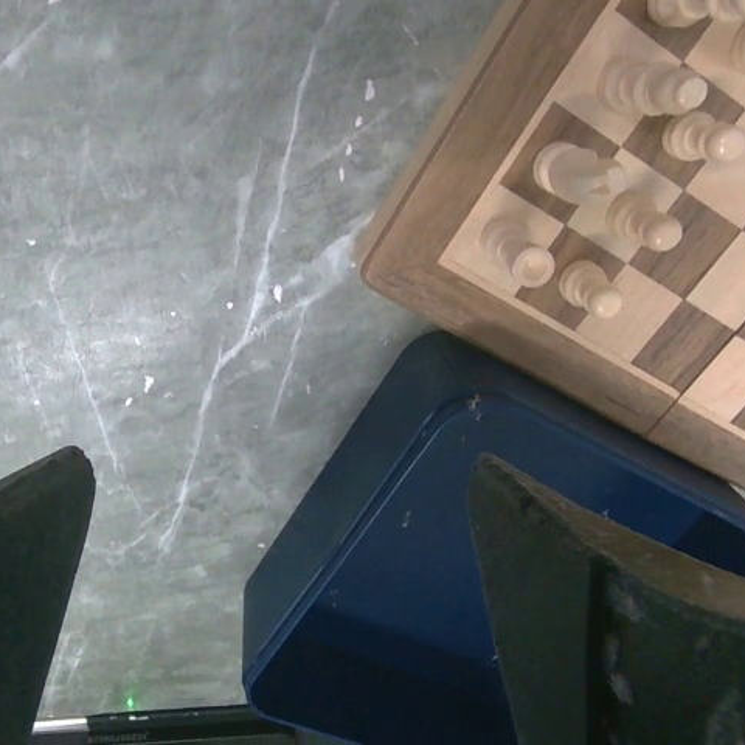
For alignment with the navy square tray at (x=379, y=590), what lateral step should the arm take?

Probably 4.4 cm right.

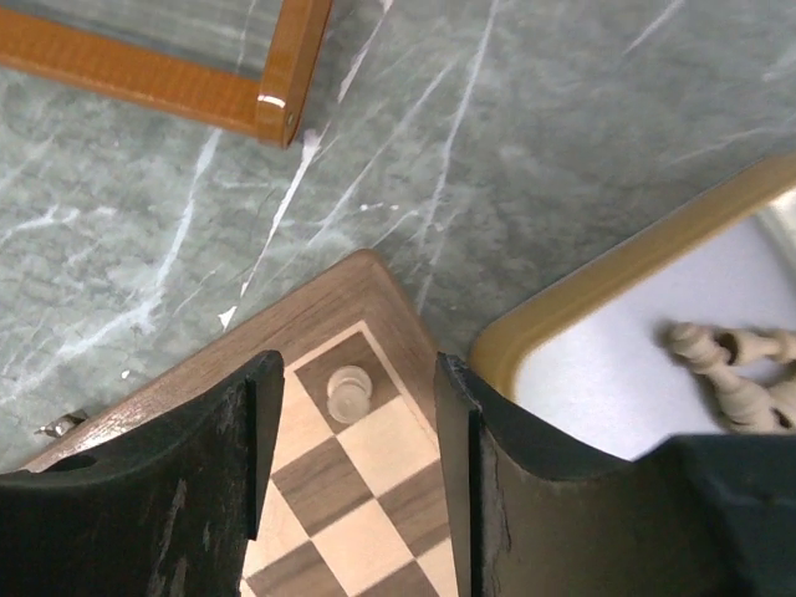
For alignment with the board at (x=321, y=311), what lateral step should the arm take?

Probably 1.7 cm left.

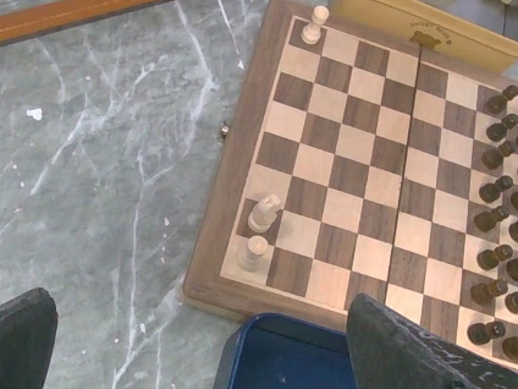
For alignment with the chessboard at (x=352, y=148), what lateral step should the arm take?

Probably 11.0 cm right.

